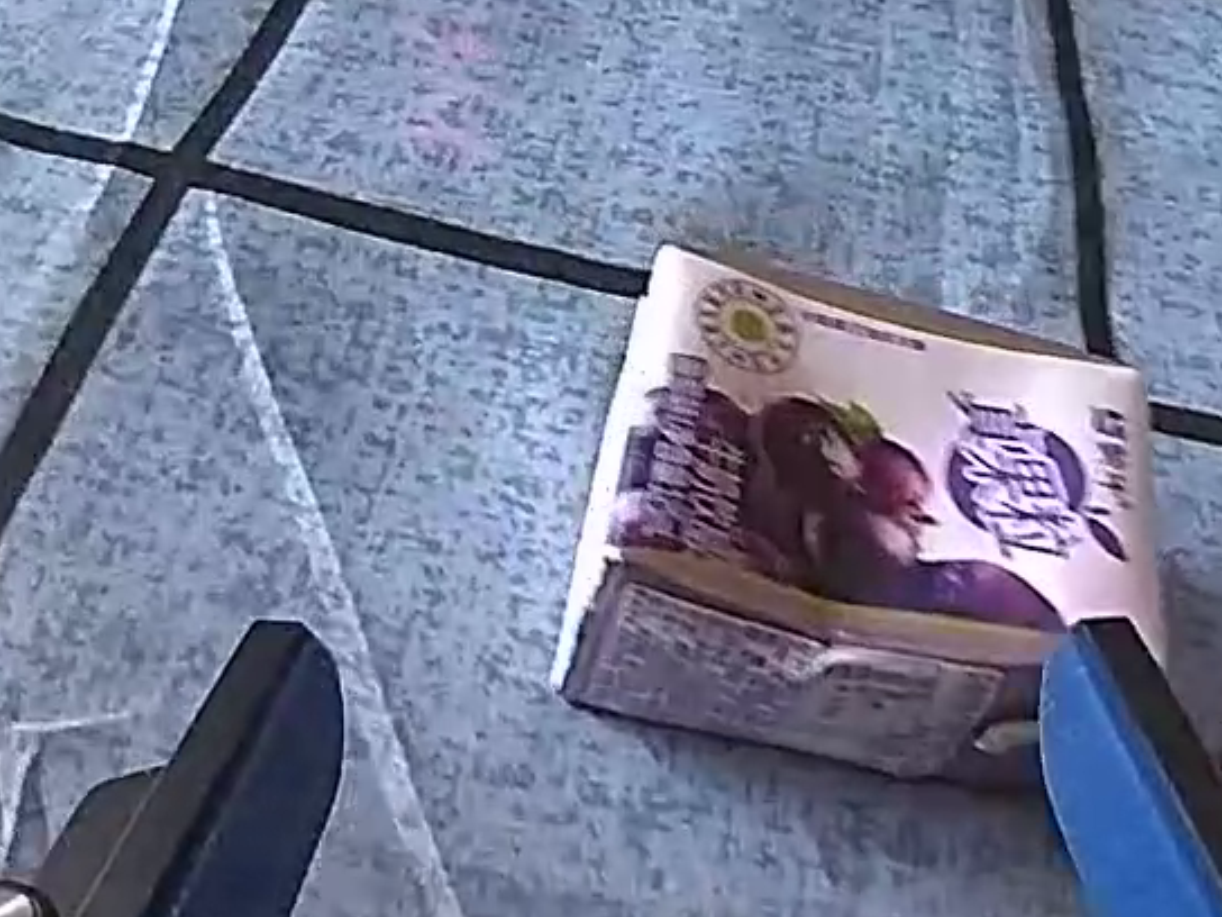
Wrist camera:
Prompt: How much jaw opening does the purple drink carton require? Roughly is fine. Don't use digits.
Response: Seven centimetres

